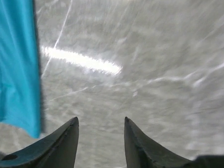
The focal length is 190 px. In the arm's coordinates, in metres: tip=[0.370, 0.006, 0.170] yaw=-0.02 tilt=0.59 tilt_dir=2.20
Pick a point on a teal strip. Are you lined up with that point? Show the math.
Teal strip: at (0, 49)
Spot straight below the gripper: (145, 69)
Offset right in the picture ≈ -0.275 m
Offset up in the picture ≈ 0.013 m
Picture right, in the arm's axes = (cos(yaw), sin(yaw)) = (cos(-0.02), sin(-0.02)) = (1.000, -0.020)
Picture up, in the arm's axes = (-sin(yaw), cos(yaw)) = (0.020, 1.000)
Move = offset right · picture right + offset up · picture up = -0.275 · (1.000, -0.020) + 0.013 · (0.020, 1.000) = (-0.275, 0.018) m
New position = tip + move = (0.370, 0.006) + (-0.275, 0.018) = (0.095, 0.024) m
Length of the move = √((-0.275)² + 0.018²) = 0.276 m
Lined up (within 0.02 m)? 0.276 ≥ 0.02, so no
